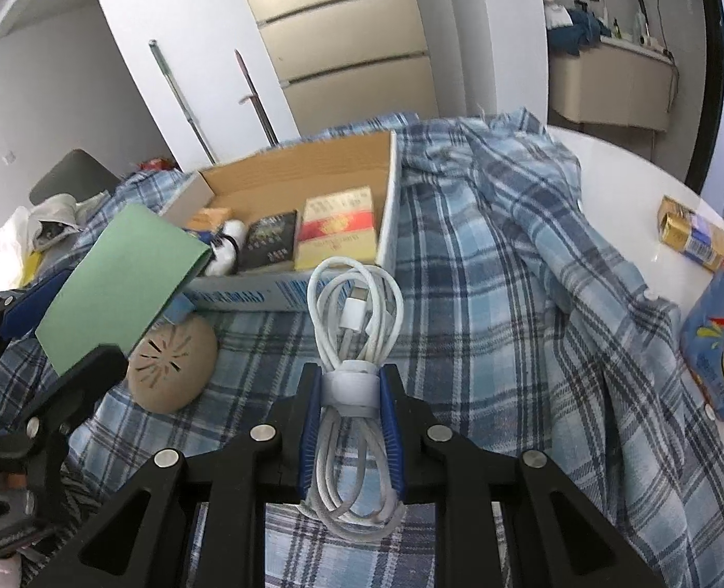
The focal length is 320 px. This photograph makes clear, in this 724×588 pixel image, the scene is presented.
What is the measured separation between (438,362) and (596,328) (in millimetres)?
87

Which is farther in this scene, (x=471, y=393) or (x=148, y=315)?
(x=471, y=393)

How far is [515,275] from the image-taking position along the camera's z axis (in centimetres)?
18.6

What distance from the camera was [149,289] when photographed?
0.114 m

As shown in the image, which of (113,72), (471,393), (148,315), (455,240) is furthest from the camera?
(113,72)

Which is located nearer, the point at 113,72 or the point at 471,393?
the point at 471,393

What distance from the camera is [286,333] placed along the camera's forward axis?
0.204m

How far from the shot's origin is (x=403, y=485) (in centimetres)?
6.6

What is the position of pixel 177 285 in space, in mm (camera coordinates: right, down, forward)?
(-77, -4, 118)

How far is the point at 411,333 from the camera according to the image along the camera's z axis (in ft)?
0.607

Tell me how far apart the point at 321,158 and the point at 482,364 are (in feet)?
0.833

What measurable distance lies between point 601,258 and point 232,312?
9.99 inches

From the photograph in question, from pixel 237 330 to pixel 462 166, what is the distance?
228 millimetres

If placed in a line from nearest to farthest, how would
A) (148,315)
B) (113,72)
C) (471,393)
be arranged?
(148,315) → (471,393) → (113,72)

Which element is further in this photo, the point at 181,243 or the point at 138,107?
the point at 138,107

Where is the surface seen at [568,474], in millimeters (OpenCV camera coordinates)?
(89, 76, 98)

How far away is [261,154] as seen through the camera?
12.27 inches

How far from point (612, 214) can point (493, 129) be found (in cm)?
14.1

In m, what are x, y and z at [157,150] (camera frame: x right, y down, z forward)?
(-2.182, -1.555, 2.662)

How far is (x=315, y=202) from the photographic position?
0.252 m

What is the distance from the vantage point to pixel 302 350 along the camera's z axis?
19.3cm

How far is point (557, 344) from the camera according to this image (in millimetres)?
141

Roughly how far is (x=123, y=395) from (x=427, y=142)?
0.369m
